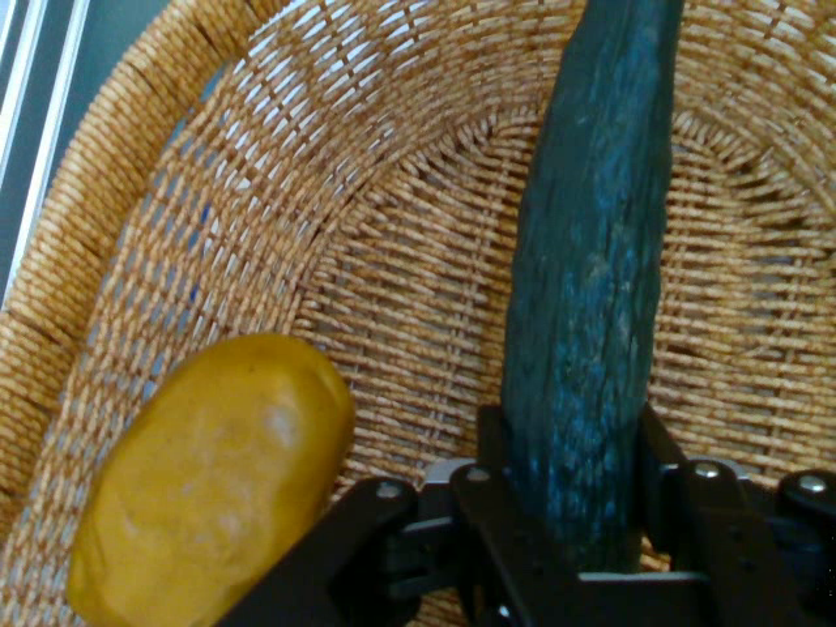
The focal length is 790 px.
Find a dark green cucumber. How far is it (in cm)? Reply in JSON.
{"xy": [584, 299], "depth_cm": 15.5}
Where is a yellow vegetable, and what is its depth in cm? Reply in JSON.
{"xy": [222, 470], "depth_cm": 19.3}
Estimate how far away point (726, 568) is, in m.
0.103
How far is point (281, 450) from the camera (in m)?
0.196
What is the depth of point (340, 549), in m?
0.117
